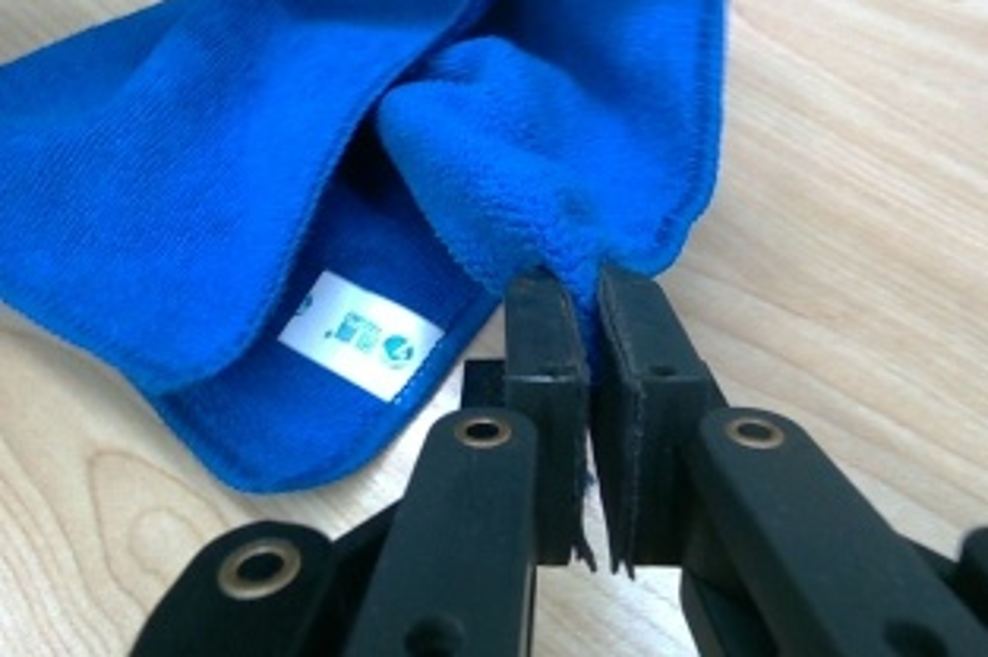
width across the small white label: 2 centimeters
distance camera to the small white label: 17 centimeters
